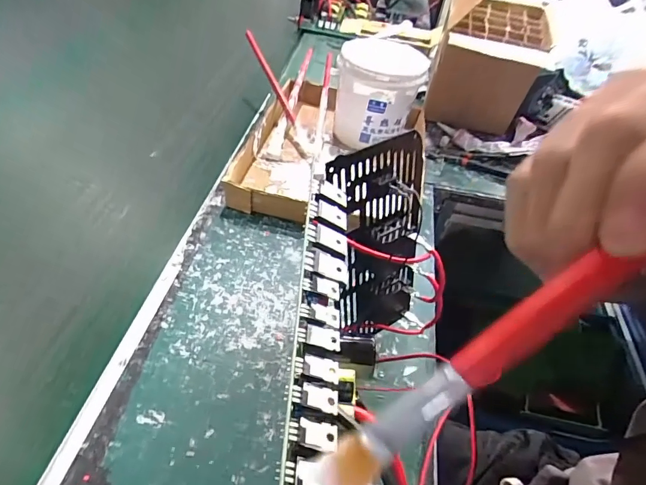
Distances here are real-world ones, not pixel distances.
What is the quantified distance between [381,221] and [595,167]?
21.0cm

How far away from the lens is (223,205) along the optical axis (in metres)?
0.510

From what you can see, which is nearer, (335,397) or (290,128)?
(335,397)

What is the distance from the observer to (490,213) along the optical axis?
0.621m

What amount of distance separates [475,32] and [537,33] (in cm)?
9.8

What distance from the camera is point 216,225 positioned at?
480 millimetres

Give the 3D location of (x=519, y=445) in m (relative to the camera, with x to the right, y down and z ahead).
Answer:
(0.237, 0.247, 0.499)

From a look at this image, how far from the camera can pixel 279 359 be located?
366 mm

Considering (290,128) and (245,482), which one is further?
(290,128)

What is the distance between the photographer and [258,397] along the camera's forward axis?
33.7cm

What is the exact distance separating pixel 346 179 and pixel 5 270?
0.951 meters

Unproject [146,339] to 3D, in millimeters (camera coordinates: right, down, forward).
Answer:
(-163, 89, 363)

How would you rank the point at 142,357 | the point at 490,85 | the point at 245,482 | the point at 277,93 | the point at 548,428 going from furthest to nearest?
the point at 548,428 → the point at 277,93 → the point at 490,85 → the point at 142,357 → the point at 245,482

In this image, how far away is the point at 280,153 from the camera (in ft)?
1.937

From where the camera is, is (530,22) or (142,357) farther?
(530,22)

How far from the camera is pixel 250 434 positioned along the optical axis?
31.5 cm

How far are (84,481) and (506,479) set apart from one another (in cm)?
42.2

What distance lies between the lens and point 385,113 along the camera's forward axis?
589 mm

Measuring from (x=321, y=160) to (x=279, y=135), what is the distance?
76 millimetres

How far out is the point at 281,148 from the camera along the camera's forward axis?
1.975 feet

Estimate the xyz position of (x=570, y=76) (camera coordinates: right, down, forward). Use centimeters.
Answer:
(42.5, -28.5, 76.0)

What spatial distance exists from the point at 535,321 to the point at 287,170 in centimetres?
48.5

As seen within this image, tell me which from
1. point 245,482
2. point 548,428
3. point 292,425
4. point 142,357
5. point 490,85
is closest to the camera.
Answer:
point 292,425
